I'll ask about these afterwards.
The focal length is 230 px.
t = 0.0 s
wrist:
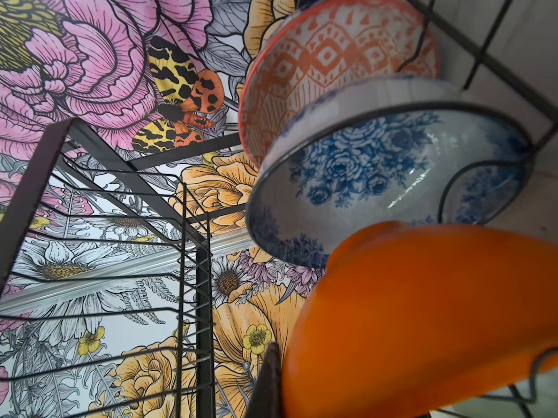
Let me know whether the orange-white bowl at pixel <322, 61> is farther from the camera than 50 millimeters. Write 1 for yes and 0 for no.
1
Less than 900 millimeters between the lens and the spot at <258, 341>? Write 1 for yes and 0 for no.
1
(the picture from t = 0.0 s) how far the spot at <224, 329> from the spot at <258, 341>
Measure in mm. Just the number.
84
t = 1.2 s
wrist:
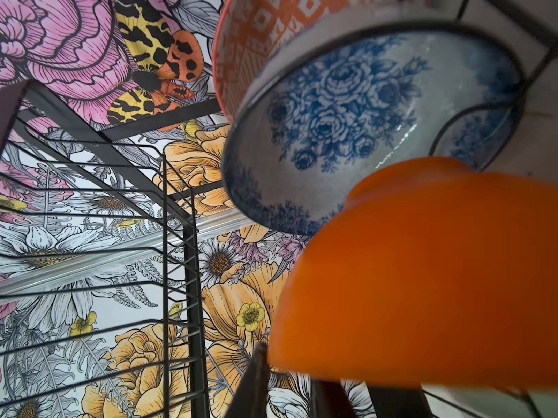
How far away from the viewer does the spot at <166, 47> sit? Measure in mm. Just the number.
253
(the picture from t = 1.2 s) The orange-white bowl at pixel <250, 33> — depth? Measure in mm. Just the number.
111
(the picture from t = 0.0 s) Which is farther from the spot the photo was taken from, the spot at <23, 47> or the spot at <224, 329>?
spot at <224, 329>
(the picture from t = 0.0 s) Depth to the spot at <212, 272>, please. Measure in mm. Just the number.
602
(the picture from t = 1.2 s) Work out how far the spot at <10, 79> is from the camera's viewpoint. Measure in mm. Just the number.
248
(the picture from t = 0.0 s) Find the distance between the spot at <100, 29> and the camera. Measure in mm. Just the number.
217
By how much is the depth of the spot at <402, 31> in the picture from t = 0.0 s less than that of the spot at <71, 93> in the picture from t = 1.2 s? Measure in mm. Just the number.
160
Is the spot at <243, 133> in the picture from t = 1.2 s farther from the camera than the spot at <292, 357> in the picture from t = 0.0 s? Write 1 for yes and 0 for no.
1
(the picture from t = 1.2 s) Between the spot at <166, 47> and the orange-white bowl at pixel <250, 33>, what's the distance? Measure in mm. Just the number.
193
